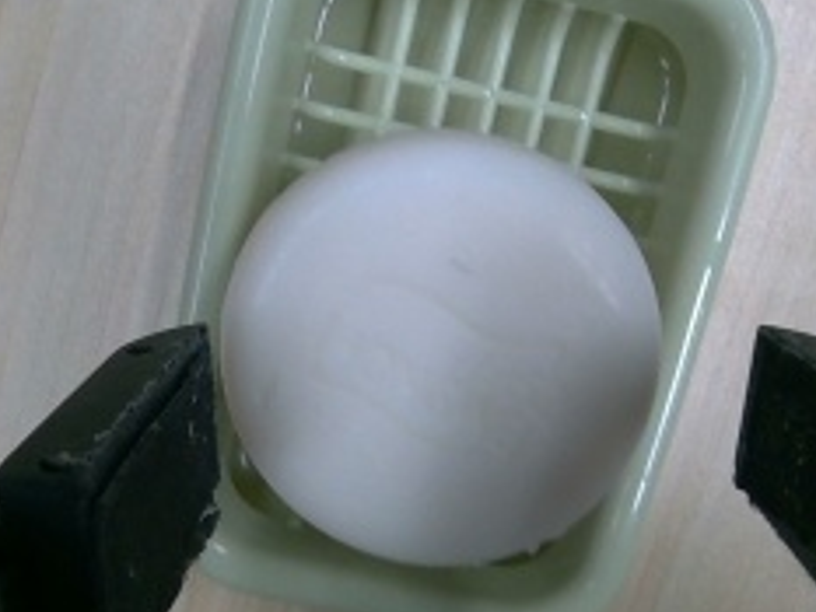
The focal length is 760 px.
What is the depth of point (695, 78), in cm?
12.3
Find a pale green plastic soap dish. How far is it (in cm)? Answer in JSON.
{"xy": [551, 29], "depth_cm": 12.7}
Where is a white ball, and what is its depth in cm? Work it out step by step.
Pixel: (443, 312)
Edge pixels: (441, 134), (441, 564)
Size in pixels = 564 - 134 = 430 px
Actual size ≈ 6.2 cm
Depth = focal length * actual size / size in pixels = 760 * 6.2 / 430 = 11.0 cm
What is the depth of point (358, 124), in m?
0.13
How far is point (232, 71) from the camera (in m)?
0.11
